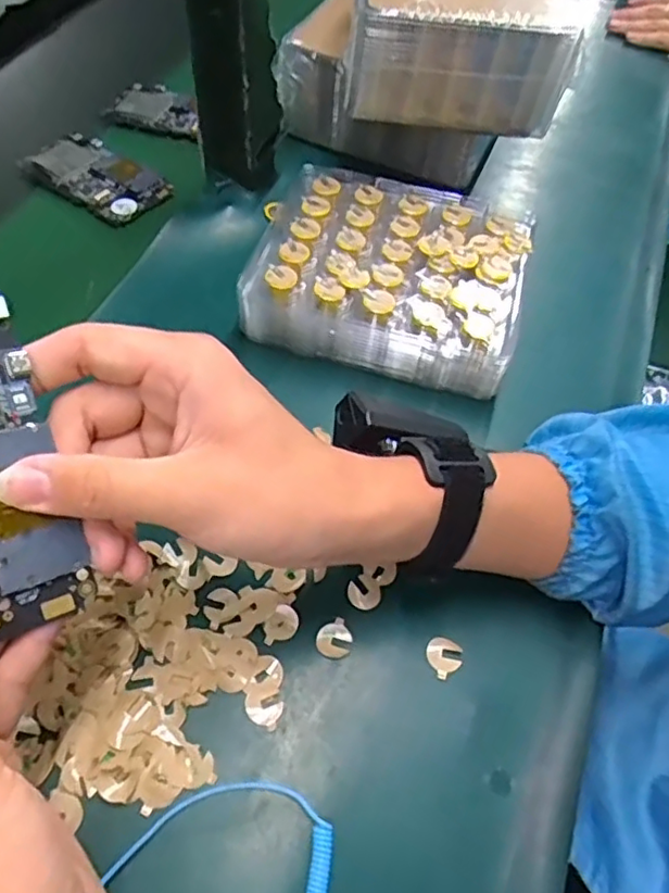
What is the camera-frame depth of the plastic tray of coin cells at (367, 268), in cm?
44.9
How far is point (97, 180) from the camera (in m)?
0.53
